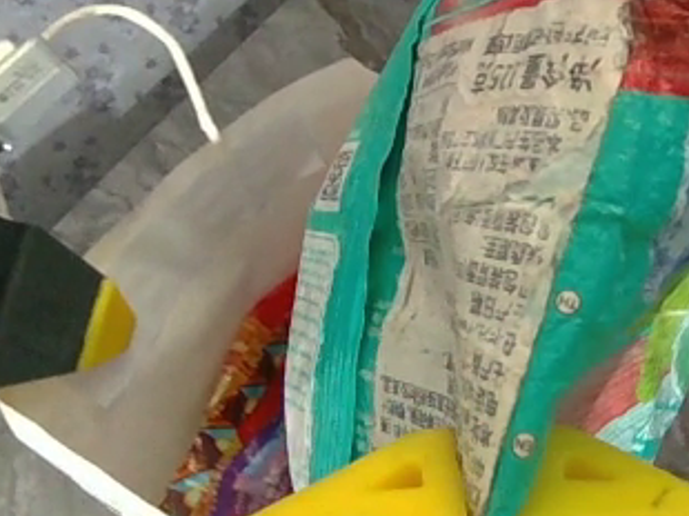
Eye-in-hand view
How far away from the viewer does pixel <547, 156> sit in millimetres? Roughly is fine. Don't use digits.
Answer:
Seventy-eight millimetres.
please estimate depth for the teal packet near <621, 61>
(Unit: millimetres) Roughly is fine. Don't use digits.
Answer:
Seventy-four millimetres.
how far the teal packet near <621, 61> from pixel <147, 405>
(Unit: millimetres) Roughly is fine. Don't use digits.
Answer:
Three hundred thirty-seven millimetres.
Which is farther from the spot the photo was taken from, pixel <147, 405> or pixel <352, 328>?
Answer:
Pixel <147, 405>.
